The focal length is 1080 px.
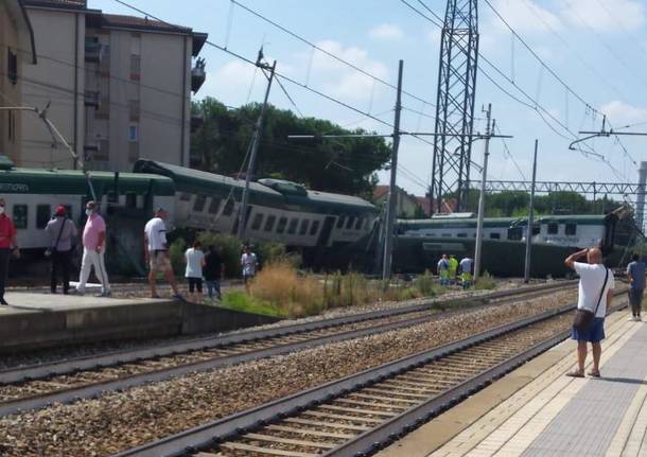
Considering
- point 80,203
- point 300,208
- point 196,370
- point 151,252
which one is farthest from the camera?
point 300,208

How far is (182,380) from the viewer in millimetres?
12609

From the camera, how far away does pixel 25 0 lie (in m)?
55.4

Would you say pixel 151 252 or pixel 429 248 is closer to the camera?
pixel 151 252

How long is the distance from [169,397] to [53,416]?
1.63 metres

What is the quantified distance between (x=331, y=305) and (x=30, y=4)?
109 feet

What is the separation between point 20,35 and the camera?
154 ft

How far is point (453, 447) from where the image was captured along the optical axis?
29.5ft

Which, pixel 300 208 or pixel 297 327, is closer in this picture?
pixel 297 327

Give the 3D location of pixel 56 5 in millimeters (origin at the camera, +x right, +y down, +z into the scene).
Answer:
(-13867, -11579, 56000)

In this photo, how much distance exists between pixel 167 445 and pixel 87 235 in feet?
33.2

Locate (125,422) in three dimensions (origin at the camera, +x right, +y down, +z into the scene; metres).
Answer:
(-1.79, 1.75, 9.73)

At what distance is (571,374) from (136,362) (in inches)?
224

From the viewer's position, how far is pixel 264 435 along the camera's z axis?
961 centimetres

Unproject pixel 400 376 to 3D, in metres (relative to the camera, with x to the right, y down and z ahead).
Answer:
(1.01, 1.94, 14.10)

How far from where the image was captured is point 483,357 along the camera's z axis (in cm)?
1712

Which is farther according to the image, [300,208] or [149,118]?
[149,118]

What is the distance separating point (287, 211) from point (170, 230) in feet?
31.5

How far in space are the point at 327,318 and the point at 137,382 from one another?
12.5 meters

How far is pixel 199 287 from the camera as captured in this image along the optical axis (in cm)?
2450

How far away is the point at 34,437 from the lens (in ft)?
29.1

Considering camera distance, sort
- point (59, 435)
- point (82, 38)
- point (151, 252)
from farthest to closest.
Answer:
1. point (82, 38)
2. point (151, 252)
3. point (59, 435)

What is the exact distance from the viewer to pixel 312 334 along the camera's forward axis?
2003 centimetres
